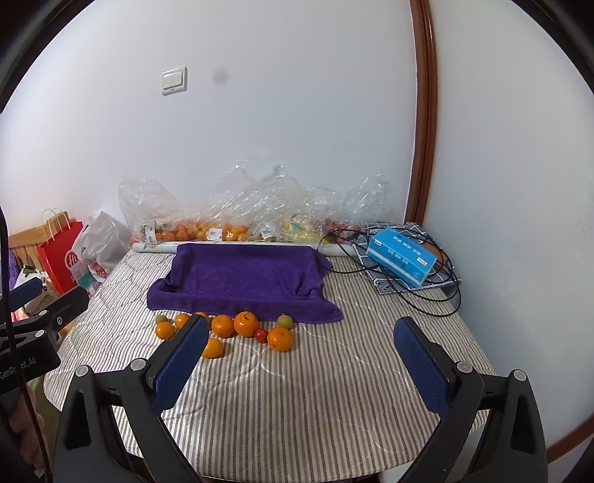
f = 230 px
the tomato located at (261,335) depth (from camera)	14 inches.
depth of the blue box located at (401,256)	19 inches.
sensor-to-towel located at (245,279) distance	20 inches.
closest between the surface at (443,182) and the surface at (229,368)	The surface at (229,368).
